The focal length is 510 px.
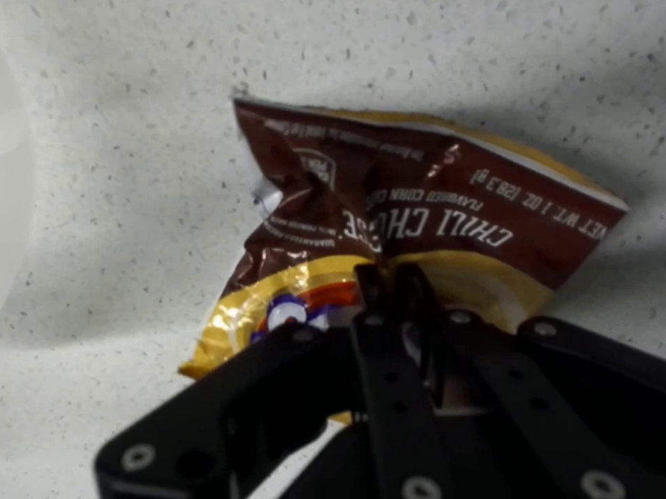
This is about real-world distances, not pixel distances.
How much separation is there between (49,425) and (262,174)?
0.706 feet

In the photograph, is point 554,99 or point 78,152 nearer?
point 554,99

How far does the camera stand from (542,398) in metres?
0.090

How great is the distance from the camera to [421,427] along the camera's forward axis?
8.3 cm

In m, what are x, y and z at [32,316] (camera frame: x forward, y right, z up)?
(0.247, -0.153, -0.034)

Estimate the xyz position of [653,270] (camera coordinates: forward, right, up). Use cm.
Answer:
(19.0, 11.4, -0.7)

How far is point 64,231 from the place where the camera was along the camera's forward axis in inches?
8.68

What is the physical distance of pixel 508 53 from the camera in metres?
0.164

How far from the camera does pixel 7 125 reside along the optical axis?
14.5cm

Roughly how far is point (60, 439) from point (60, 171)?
0.172 metres

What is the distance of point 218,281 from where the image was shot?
0.723ft

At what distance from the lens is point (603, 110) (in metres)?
0.168

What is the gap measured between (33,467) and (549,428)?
0.331 m

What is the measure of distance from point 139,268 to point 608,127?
0.191 m

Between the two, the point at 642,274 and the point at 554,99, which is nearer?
the point at 554,99

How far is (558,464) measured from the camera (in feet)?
0.247

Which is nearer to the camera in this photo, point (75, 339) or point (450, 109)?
point (450, 109)

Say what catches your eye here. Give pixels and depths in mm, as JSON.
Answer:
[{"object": "yellow pack", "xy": [436, 229], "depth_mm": 161}]
